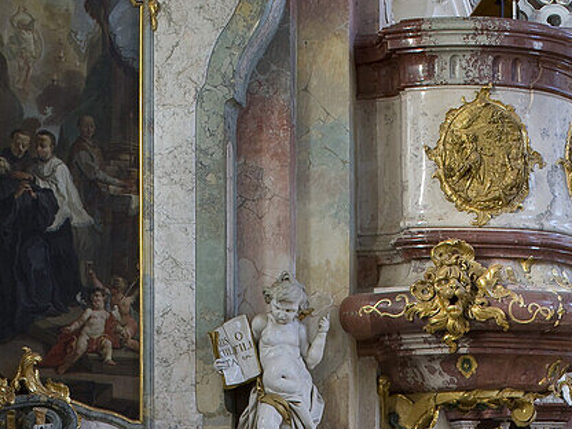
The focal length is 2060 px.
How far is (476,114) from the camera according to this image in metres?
10.7

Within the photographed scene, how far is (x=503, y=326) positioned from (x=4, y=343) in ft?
8.13

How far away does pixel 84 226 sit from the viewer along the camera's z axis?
1039cm

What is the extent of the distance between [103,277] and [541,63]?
8.36 ft

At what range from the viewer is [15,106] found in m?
10.3

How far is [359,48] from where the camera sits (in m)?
10.9

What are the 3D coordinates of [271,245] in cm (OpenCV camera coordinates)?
(-7, 16, 1055)

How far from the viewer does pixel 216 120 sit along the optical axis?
10.4 metres

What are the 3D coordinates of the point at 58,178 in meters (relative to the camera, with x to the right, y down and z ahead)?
(-1.13, -0.18, 10.38)

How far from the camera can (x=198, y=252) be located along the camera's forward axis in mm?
10353

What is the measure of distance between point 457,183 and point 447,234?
0.90 feet

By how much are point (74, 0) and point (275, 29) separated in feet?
3.36

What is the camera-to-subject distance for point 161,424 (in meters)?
10.3

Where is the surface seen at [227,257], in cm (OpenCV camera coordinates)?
(-29, 22, 1034)

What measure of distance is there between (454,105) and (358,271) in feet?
3.36

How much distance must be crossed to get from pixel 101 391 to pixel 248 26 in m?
1.96

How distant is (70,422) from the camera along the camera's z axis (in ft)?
33.1

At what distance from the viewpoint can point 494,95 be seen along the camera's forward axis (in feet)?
35.1
